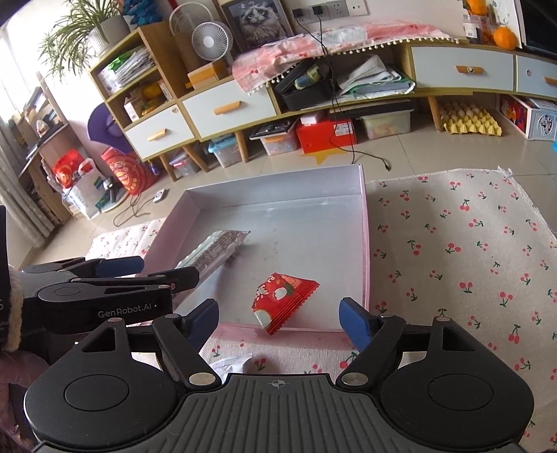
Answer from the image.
<question>Which is at a greater distance from the camera, the cream cloth at (459,250) or the spot at (142,141)?</question>
<answer>The spot at (142,141)</answer>
<question>Estimate the distance between the camera and the red packet at (282,302).</question>
<answer>18.6 cm</answer>
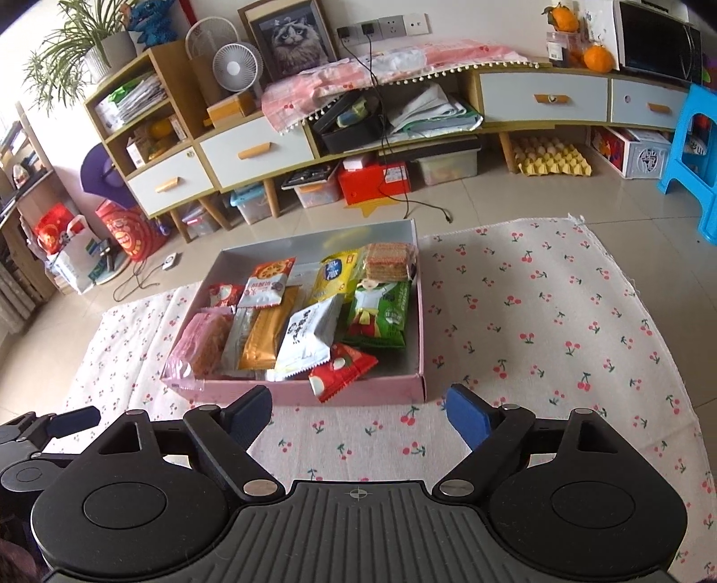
<question>Which is at a greater distance from the camera, the cracker pack at (388,260) or the red pack at (341,370)?</question>
<answer>The cracker pack</answer>
<question>Estimate the distance between the camera and the pink box at (372,391).</question>
<answer>24.9 cm</answer>
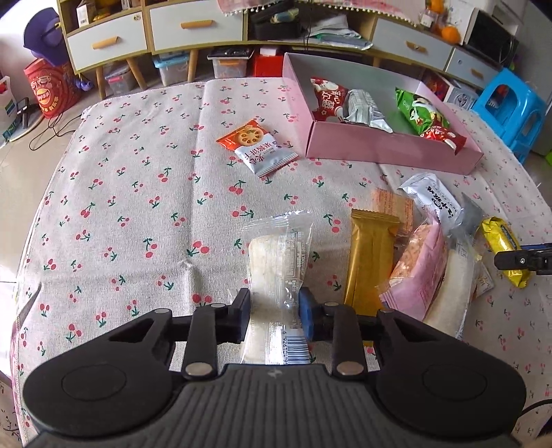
<question>Which is at a greater distance from the camera, the gold wrapper at (371,258) or the pink wafer packet at (420,272)?</question>
<answer>The gold wrapper</answer>
<question>Estimate the distance between the camera and the spot at (88,232).</question>
<answer>19.0 cm</answer>
